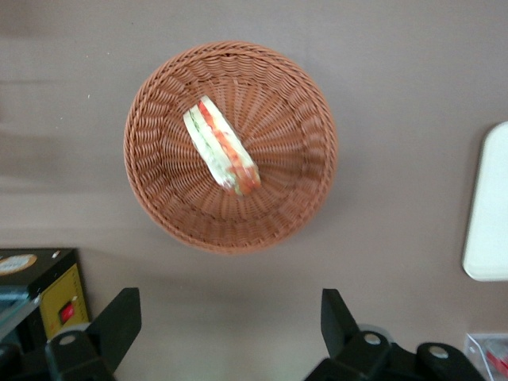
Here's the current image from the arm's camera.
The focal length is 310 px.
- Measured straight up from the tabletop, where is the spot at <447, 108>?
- Its height is 0.0 in.
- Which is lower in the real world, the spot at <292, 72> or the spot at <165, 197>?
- It's the spot at <165, 197>.
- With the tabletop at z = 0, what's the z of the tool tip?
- I'd estimate 13.2 in.
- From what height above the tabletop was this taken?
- The camera is at 18.8 in.
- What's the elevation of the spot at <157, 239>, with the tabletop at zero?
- It's 0.0 in up.
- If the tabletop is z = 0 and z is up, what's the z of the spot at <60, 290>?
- Its height is 2.6 in.
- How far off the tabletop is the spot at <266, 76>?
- It's 1.0 in up.
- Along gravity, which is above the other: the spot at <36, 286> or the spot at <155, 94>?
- It's the spot at <36, 286>.
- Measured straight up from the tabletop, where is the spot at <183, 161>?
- It's 0.6 in up.
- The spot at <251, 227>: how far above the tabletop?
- It's 1.0 in up.
